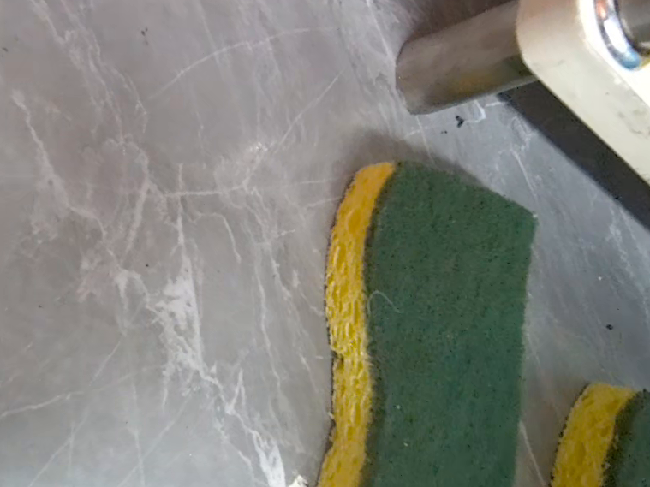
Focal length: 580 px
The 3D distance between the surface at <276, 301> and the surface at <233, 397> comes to three centimetres.
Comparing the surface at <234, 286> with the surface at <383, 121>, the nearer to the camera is the surface at <234, 286>.
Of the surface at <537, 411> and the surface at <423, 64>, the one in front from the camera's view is the surface at <423, 64>.
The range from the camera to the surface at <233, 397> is seventeen centimetres.
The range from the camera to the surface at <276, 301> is eighteen centimetres.
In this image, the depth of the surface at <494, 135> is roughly twenty-six centimetres.
